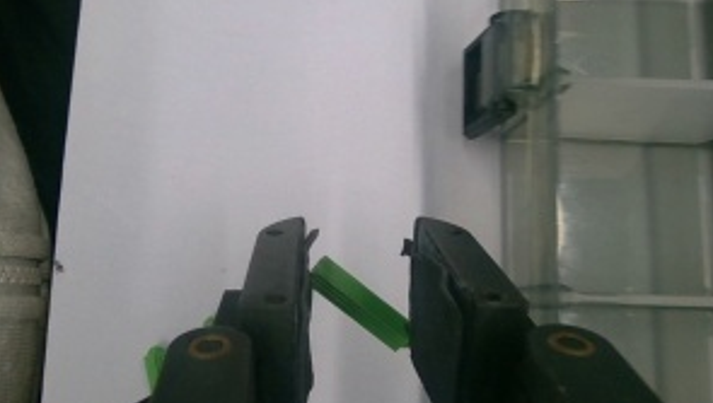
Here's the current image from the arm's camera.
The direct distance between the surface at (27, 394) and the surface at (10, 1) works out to 18.2 cm.
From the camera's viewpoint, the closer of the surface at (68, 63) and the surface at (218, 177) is the surface at (218, 177).
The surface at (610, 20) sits 17.2 cm from the camera.
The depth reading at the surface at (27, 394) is 17.2 cm.
